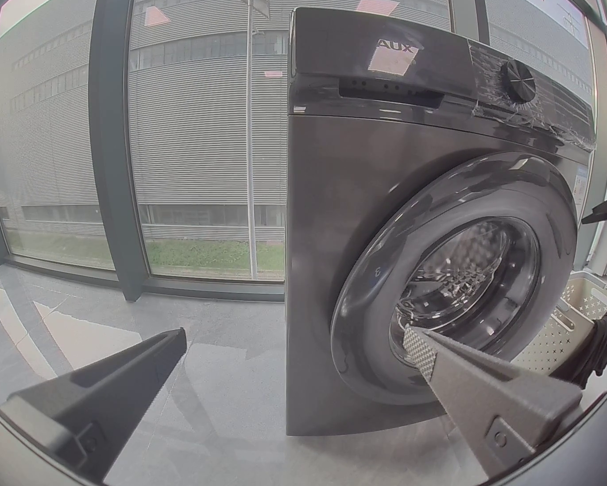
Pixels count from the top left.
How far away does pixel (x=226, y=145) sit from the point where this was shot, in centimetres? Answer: 81.7cm
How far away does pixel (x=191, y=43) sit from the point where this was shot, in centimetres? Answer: 62.9cm
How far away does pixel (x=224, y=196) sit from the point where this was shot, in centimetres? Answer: 90.5cm
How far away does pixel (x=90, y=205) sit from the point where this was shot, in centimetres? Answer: 86.5cm
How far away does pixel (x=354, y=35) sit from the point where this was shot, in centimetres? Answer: 17.4cm
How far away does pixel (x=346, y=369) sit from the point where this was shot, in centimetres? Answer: 33.2cm
